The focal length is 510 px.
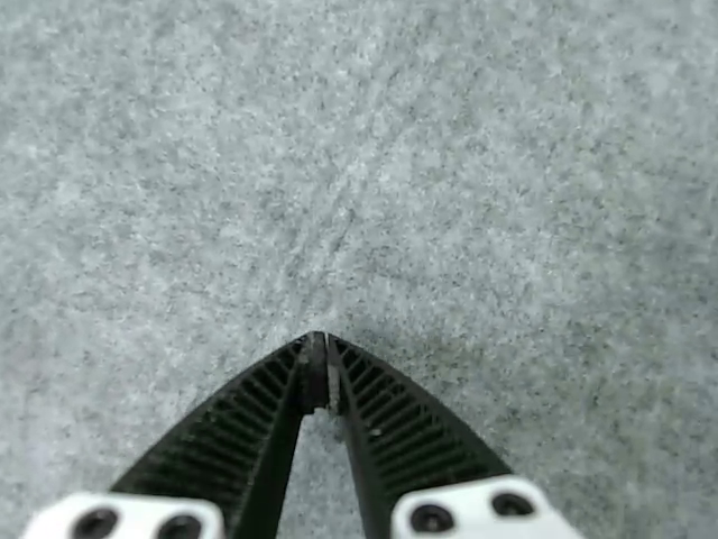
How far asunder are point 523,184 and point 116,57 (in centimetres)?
11.5

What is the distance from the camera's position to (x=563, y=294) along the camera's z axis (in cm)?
12.7

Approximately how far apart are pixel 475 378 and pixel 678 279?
55 millimetres

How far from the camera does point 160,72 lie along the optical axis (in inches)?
5.52

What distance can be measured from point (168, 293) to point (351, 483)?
0.07m

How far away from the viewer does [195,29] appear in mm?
141

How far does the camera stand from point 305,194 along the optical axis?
0.439 ft

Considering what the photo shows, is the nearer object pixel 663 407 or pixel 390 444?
pixel 390 444

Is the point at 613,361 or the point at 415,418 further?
the point at 613,361

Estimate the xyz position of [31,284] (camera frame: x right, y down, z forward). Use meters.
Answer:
(-0.084, 0.006, 0.138)

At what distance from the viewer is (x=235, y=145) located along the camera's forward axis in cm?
13.6

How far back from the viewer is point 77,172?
0.456 ft

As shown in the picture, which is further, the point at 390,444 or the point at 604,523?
the point at 604,523

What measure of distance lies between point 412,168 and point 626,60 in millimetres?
60

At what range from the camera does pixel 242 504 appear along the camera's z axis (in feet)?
0.25

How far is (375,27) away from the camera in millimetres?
137

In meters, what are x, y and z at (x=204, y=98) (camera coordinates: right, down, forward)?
(-0.038, -0.044, 0.138)

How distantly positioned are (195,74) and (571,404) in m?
0.13

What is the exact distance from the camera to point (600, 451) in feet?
0.41

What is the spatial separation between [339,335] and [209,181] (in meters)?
0.05

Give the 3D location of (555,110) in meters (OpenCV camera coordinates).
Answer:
(0.054, -0.039, 0.130)
